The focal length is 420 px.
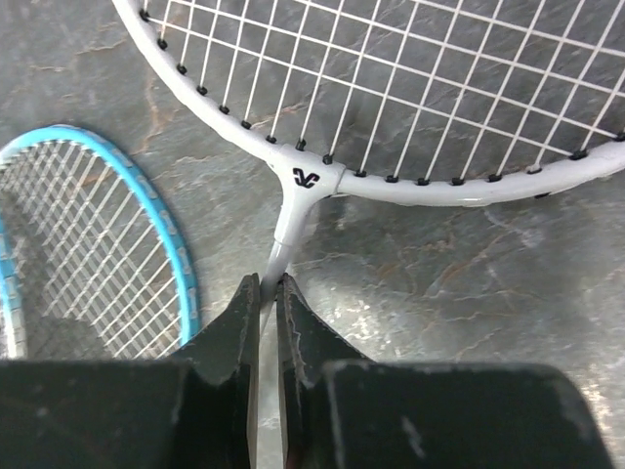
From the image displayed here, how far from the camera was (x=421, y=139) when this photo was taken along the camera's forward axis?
13.6 cm

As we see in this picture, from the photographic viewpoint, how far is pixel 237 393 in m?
0.04

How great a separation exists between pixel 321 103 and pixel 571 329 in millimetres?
105

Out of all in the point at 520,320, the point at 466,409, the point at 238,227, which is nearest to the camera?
the point at 466,409

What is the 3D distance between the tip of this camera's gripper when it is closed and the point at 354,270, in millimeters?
31

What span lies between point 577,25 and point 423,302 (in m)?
0.09

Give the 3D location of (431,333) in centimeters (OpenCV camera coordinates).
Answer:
(4.0, 3.4, 14.9)

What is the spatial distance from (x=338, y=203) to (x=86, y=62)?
142mm

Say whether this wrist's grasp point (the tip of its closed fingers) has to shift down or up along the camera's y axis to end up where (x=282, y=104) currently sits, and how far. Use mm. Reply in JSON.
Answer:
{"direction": "up", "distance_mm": 65}

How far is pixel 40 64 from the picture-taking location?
0.675ft

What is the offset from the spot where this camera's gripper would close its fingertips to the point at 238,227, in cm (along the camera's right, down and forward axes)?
(-1.6, -2.0, 2.6)

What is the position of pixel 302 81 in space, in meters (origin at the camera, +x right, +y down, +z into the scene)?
(-0.004, -0.054, 0.149)

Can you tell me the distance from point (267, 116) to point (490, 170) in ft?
0.26

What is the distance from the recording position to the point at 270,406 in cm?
8.9

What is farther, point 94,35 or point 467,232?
point 94,35

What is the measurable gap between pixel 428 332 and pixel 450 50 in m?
0.09

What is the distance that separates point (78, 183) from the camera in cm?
21.0

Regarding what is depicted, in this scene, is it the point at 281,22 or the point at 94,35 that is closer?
the point at 281,22

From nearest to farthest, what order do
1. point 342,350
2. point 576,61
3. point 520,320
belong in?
point 342,350, point 576,61, point 520,320

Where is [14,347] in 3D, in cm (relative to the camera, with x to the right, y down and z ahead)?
(-16.7, 6.3, 22.1)

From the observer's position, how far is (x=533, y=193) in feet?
0.39

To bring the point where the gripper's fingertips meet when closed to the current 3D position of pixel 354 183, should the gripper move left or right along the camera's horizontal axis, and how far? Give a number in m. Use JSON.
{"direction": "right", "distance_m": 0.027}

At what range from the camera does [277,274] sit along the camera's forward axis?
13.6 cm

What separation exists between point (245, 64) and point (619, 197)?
0.410ft

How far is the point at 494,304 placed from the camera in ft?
0.45

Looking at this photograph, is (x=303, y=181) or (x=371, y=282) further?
(x=371, y=282)

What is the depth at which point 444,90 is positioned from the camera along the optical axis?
130 millimetres
